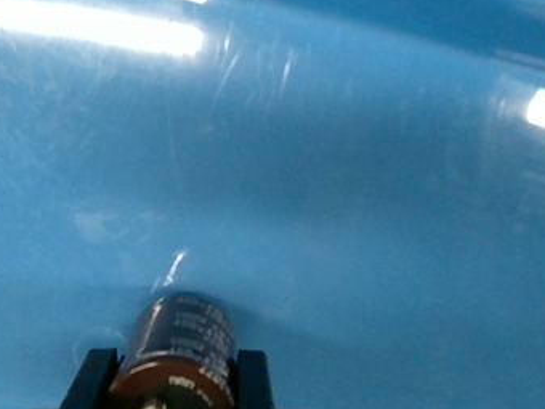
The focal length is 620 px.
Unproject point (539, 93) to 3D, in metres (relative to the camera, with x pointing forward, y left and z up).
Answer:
(0.172, -0.071, 0.030)

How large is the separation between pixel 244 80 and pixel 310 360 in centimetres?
8.2

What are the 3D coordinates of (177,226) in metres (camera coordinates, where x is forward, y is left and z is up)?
(0.173, 0.027, -0.006)

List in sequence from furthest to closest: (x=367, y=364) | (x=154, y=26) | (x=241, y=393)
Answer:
(x=367, y=364) → (x=154, y=26) → (x=241, y=393)

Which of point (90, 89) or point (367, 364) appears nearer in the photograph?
point (90, 89)

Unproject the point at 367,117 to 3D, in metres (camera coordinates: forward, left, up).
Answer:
(0.170, -0.025, 0.024)

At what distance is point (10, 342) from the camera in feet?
0.578

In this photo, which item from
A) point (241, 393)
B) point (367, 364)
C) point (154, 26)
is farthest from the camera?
point (367, 364)

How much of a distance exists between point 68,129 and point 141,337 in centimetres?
6.0

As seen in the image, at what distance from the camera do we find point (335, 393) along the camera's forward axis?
185 millimetres

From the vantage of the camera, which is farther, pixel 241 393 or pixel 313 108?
pixel 313 108

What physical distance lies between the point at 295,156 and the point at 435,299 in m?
0.057

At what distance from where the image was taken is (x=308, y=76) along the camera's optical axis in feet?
0.548

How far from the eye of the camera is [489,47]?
6.56 inches

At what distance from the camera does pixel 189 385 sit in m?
0.137

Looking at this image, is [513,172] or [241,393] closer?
[241,393]

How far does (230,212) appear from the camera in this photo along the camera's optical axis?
173mm

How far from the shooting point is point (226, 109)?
0.549 ft

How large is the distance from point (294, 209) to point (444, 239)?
1.68 inches

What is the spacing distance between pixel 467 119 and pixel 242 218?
6.6cm

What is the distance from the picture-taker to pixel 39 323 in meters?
0.176

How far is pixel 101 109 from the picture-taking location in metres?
0.165
